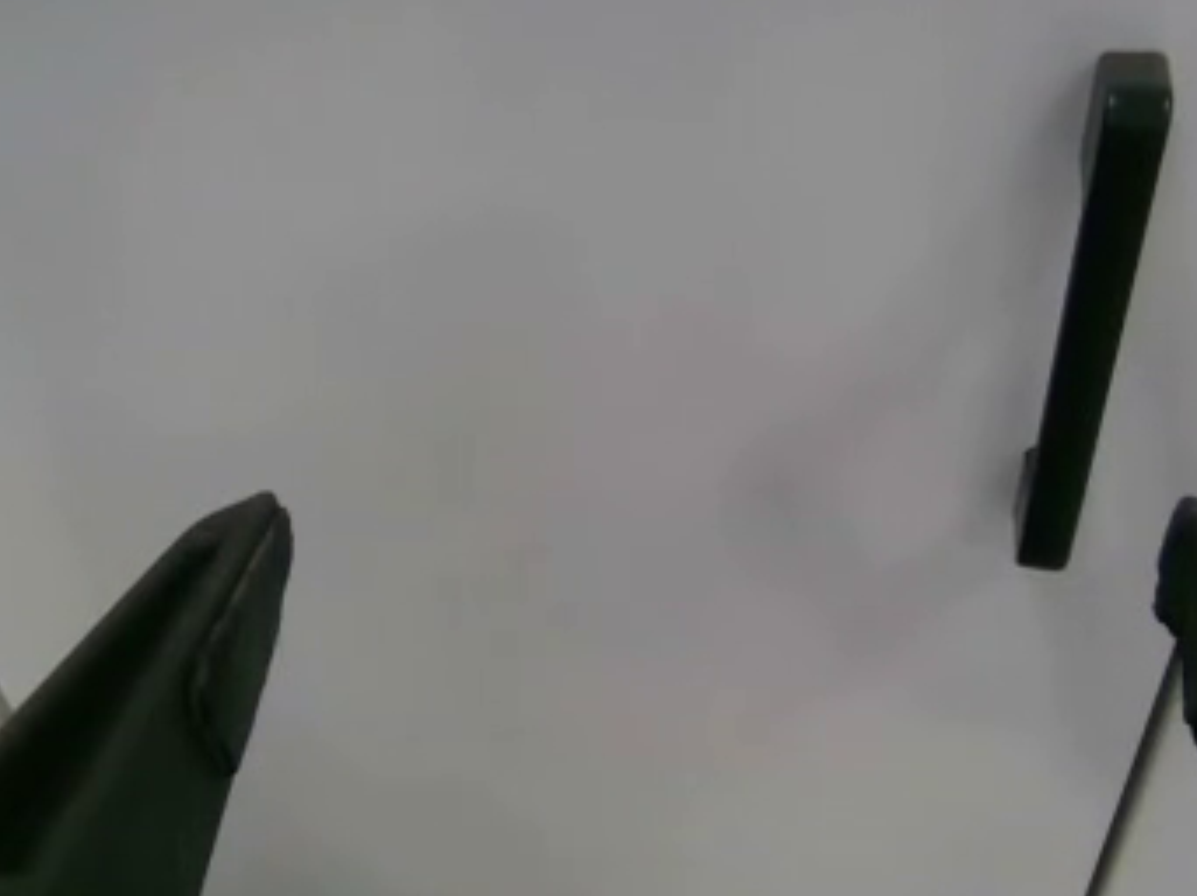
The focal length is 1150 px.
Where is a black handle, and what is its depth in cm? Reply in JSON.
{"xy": [1128, 110], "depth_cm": 19.6}
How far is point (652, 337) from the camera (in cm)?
26.8
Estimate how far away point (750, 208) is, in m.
0.243
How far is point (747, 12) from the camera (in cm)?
21.9
